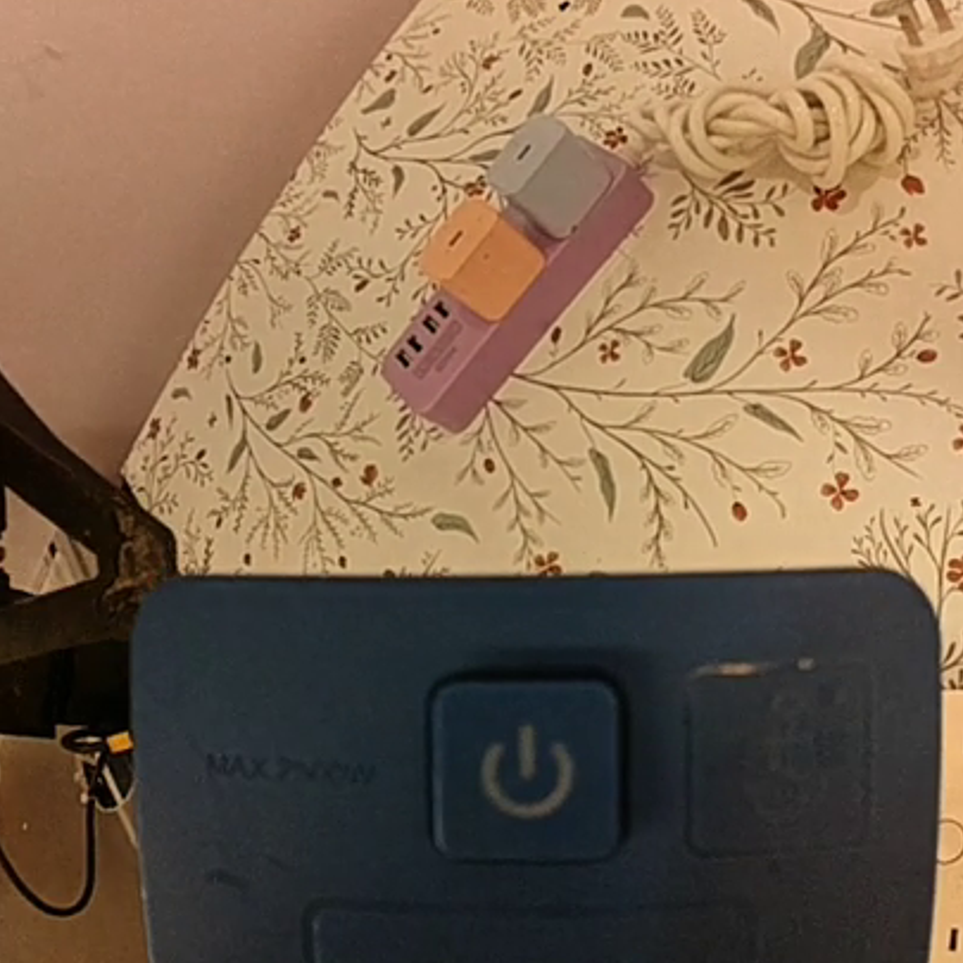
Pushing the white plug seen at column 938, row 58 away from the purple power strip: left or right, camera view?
Right.
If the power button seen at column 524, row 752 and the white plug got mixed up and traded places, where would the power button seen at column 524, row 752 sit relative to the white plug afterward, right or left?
Right.
